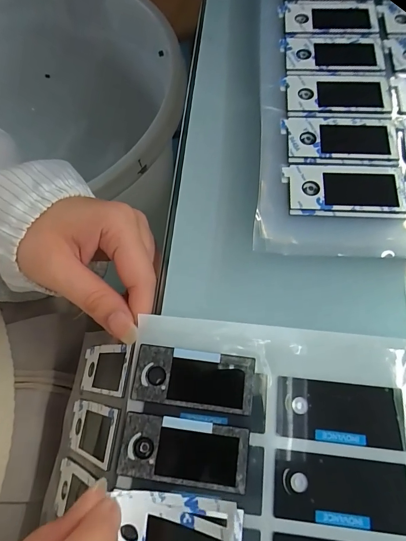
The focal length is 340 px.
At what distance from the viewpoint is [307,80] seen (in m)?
0.206

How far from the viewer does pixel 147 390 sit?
0.559 feet

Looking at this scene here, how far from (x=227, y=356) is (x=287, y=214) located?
0.080m

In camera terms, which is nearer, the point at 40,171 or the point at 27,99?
the point at 40,171

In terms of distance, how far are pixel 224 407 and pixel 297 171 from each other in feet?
0.422

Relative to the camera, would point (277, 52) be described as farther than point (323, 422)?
Yes

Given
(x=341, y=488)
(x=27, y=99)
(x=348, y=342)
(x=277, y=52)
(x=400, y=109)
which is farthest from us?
(x=27, y=99)

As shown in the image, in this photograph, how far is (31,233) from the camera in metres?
0.188

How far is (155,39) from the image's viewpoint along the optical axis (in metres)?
0.555

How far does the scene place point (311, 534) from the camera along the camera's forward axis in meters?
0.149

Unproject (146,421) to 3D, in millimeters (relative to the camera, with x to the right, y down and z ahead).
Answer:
(-27, 73, 165)

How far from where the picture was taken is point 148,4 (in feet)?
1.846

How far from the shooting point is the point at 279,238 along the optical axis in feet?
0.582

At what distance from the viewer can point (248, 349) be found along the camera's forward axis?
6.88 inches

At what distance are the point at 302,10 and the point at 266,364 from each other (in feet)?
0.750

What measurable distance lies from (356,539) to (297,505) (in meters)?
0.027

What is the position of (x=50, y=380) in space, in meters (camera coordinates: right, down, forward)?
(-0.123, 0.089, 0.276)

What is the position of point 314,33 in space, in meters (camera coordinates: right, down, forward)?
(0.072, -0.153, 0.219)

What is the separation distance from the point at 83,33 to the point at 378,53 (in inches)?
24.01

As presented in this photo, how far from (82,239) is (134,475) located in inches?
4.83

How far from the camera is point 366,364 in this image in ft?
0.561

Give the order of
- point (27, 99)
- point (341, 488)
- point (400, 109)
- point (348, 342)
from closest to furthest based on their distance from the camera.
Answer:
point (341, 488), point (348, 342), point (400, 109), point (27, 99)

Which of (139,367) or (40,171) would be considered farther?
(40,171)
